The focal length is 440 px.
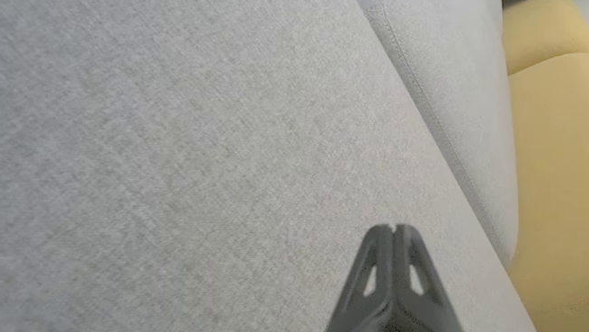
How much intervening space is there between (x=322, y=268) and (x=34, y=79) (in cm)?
13.6

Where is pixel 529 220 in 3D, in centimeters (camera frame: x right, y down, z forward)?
(50.5, 11.7, 87.1)

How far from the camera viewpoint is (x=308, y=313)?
0.202 metres

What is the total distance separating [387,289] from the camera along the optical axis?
0.078 m

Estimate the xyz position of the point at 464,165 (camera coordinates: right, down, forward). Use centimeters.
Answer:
(26.2, -0.3, 65.1)

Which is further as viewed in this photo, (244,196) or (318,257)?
(318,257)

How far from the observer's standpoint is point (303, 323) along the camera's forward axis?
198 mm

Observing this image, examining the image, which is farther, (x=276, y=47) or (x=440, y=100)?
(x=440, y=100)

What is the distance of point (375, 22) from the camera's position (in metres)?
0.594

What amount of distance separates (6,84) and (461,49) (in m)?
0.728

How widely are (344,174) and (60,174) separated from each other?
0.149 m

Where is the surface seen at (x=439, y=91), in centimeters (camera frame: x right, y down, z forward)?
(21.2, -11.2, 63.0)

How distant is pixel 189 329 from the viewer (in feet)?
0.527

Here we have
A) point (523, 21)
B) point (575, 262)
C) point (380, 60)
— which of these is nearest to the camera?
point (380, 60)

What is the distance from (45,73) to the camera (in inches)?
6.18

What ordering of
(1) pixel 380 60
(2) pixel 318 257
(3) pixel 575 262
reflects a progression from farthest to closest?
(3) pixel 575 262 > (1) pixel 380 60 > (2) pixel 318 257

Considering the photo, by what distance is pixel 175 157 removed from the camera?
180 mm

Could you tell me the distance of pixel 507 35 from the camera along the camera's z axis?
184.6 centimetres

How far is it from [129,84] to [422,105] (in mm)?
507

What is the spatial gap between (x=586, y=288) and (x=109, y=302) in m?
0.785

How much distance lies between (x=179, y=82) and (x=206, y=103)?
0.044 ft

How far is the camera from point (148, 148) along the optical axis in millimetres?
173

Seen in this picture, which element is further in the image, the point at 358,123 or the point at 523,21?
the point at 523,21
